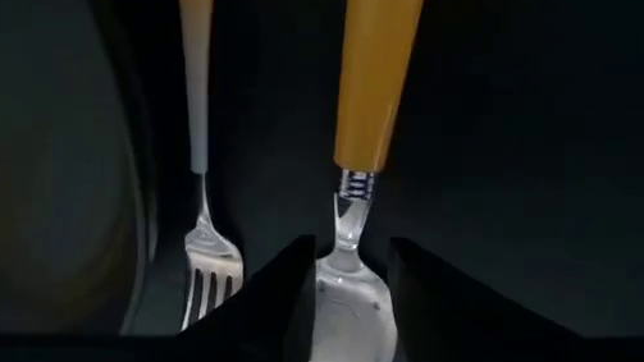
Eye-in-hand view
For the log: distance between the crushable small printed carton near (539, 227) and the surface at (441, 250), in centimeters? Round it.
No crushable small printed carton in view, so I can't say.
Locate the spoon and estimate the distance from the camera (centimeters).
(351, 322), 13 centimeters
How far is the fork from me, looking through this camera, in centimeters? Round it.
14 centimeters.
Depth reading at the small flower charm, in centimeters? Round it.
I can't tell, because I don't see any small flower charm.
